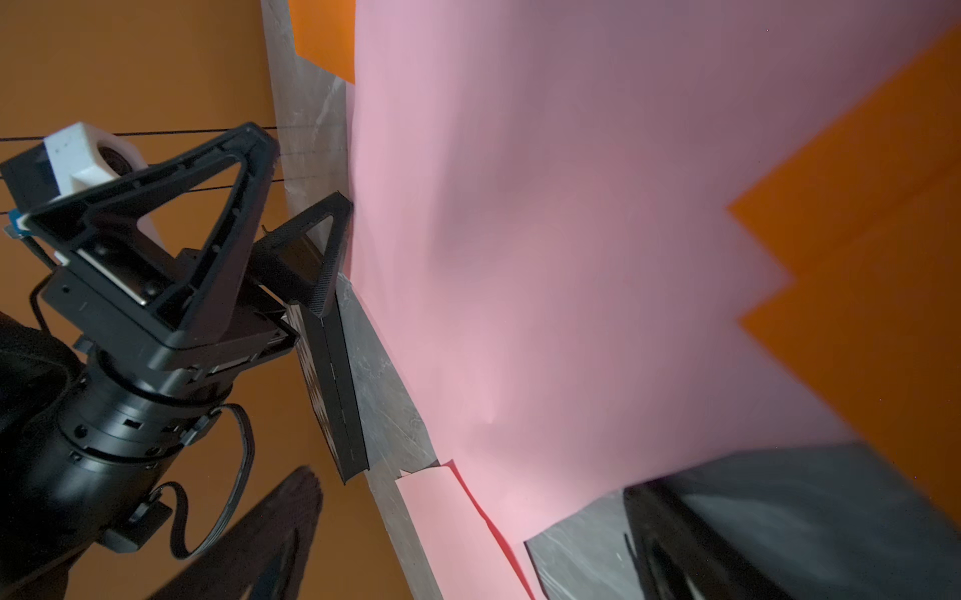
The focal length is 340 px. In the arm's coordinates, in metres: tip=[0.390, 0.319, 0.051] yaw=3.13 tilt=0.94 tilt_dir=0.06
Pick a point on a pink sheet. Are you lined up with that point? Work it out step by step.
Pink sheet: at (562, 134)
Going straight down, the gripper lands at: (565, 417)
Error right in the picture ≈ -0.016 m
Error up in the picture ≈ 0.082 m
Picture right, in the arm's axes = (cos(yaw), sin(yaw)) = (cos(3.13), sin(3.13)) = (-1.000, 0.012)
Picture up, in the arm's axes = (-sin(yaw), cos(yaw)) = (-0.012, -1.000)
Move = error right × picture right + error up × picture up = -0.016 × (-1.000, 0.012) + 0.082 × (-0.012, -1.000) = (0.015, -0.082) m
Goal = tip + move = (0.390, 0.319) + (0.015, -0.082) = (0.405, 0.237) m
Distance to move = √(0.015² + (-0.082)²) = 0.083 m
Lined up (within 0.02 m)? 0.083 ≥ 0.02, so no
